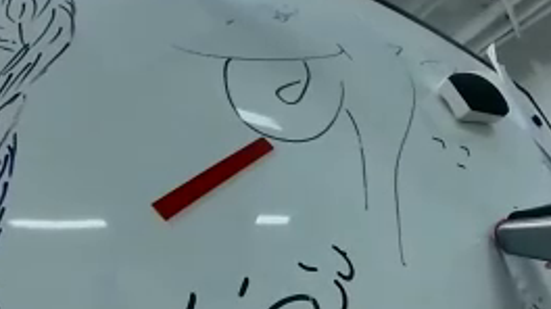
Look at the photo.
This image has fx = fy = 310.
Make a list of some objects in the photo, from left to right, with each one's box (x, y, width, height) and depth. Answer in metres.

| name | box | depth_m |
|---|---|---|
| red tape strip | [152, 138, 121, 83] | 0.142 |
| whiteboard eraser | [438, 73, 71, 50] | 0.316 |

